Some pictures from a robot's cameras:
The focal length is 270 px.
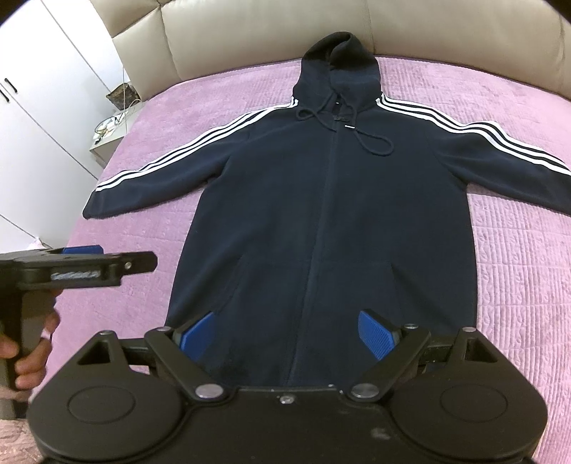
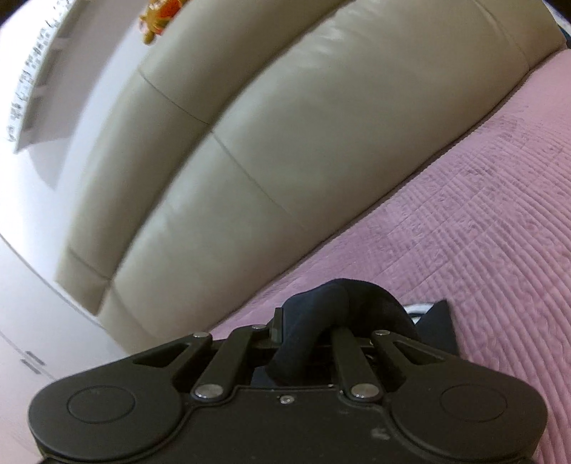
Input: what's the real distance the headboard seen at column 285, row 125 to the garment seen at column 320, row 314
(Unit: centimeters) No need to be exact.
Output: 47
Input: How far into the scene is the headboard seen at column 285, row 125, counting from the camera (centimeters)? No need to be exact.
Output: 48
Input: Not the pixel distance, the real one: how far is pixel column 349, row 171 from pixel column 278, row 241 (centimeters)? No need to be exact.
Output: 21
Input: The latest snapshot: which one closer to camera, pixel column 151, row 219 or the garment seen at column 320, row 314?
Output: garment seen at column 320, row 314
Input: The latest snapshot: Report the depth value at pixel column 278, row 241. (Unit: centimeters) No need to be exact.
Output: 58
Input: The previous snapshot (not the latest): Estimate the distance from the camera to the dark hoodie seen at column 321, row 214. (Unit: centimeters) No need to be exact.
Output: 41
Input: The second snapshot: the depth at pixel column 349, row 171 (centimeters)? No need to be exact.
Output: 51
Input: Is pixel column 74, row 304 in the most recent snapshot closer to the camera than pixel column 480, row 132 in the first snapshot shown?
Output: no
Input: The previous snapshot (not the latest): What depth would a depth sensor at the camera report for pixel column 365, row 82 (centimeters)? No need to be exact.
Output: 50
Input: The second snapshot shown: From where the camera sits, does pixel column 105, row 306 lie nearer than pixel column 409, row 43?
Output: no
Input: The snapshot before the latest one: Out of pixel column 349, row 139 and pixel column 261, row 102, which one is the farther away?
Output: pixel column 261, row 102
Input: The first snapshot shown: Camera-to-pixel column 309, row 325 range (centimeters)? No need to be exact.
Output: 34
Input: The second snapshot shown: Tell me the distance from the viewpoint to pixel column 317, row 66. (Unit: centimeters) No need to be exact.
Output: 42
